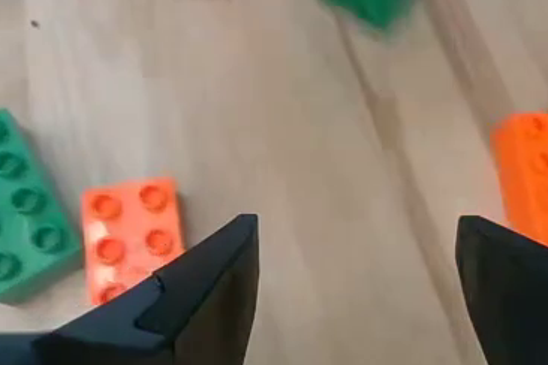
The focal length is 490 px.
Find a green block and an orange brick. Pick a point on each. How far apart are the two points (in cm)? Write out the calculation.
Green block: pixel (18, 237), depth ≈ 16.1 cm
Orange brick: pixel (128, 210), depth ≈ 16.9 cm
Gap in the image plane ≈ 3.5 cm
Depth gap = 16.9 - 16.1 = 0.8 cm
Distance = sqrt(gap in the image plane^2 + depth gap^2) = sqrt(3.5^2 + 0.8^2) = 3.6 cm
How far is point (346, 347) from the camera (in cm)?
17.9
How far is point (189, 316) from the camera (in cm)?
6.5
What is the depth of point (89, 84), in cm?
20.6
